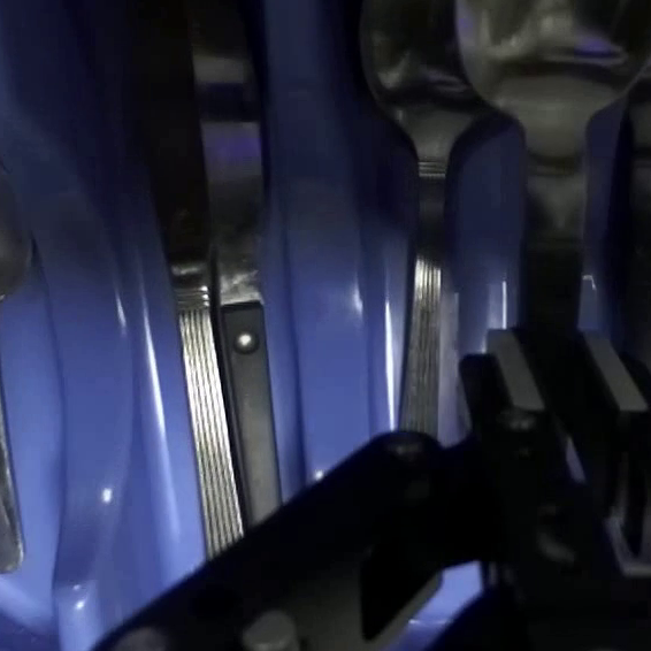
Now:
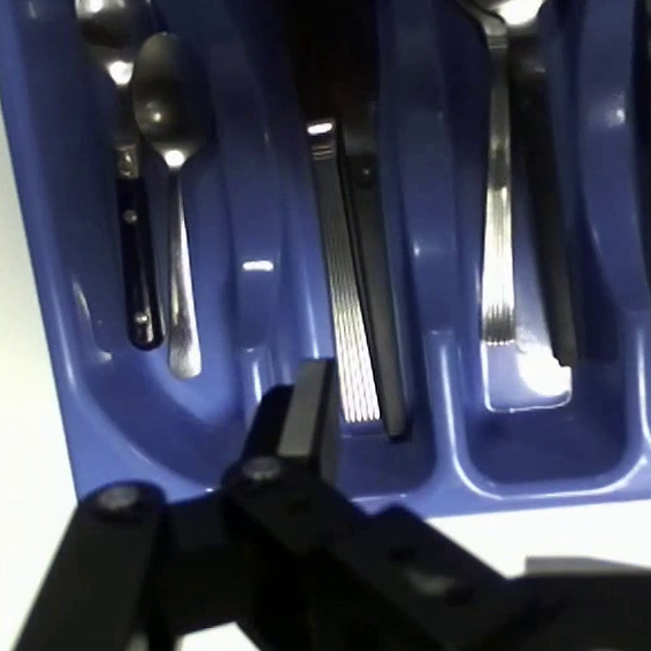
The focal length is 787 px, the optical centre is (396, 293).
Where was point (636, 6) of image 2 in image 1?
[621, 135]
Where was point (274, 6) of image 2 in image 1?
[123, 100]
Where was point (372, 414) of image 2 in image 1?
hidden
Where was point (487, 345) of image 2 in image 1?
hidden
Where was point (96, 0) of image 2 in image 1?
out of view
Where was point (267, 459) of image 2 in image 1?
on the gripper
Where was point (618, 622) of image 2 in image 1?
on the gripper
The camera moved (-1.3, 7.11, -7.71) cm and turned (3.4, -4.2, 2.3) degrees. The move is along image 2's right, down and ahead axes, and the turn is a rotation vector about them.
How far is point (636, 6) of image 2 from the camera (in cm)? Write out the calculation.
Match in image 1: (621, 135)
Lens distortion: small
Corrected for the turn = (621, 135) rotated by (-3.4, 4.2, -2.3) degrees = (676, 170)
Disparity in y = 170 - 6 = 164 px
Pixels from centre = 170 - 293 = -123 px
Depth = (focal length · move down - pixels from centre · move ahead) / disparity = (787 · 7.11 - (-123) · (-7.71)) / 164 = (5595.57 - 948.33) / 164 = 4647.24 / 164 = 28.3 cm
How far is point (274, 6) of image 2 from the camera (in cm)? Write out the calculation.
Match in image 1: (123, 100)
Lens distortion: small
Corrected for the turn = (123, 100) rotated by (-3.4, 4.2, -2.3) degrees = (183, 162)
Disparity in y = 162 - 6 = 156 px
Pixels from centre = 162 - 293 = -131 px
Depth = (focal length · move down - pixels from centre · move ahead) / disparity = (787 · 7.11 - (-131) · (-7.71)) / 156 = (5595.57 - 1010.01) / 156 = 4585.56 / 156 = 29.4 cm
